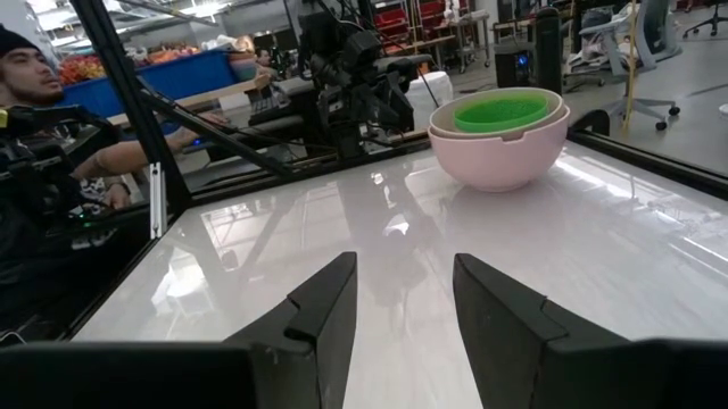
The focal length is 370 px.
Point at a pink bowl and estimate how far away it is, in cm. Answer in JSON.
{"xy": [494, 164], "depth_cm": 47.1}
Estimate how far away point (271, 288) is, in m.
0.441
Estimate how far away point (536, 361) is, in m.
0.061
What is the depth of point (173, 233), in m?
0.667
